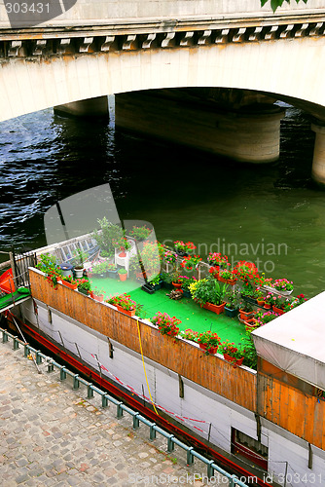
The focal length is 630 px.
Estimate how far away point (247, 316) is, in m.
14.938
